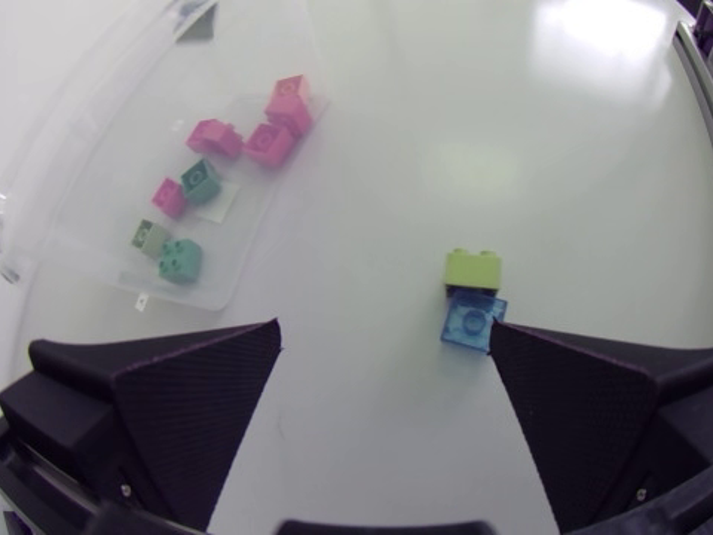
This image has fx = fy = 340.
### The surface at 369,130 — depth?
27.2 cm

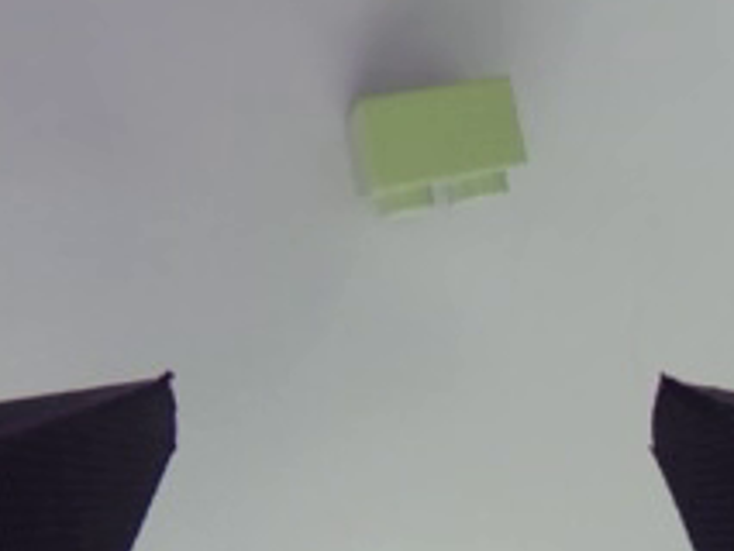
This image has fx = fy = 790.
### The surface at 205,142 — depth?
17.8 cm

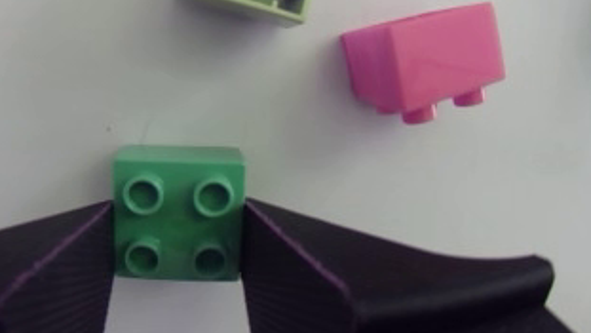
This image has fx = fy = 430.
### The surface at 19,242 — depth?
5.8 cm

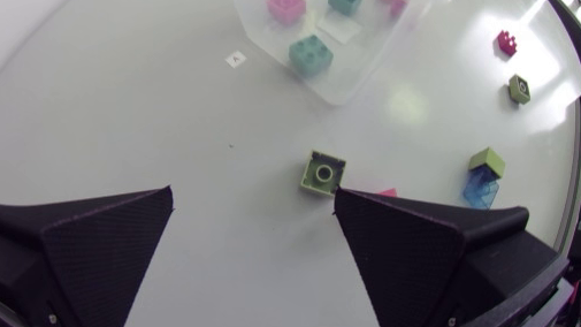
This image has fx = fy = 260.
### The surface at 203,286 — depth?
20.1 cm

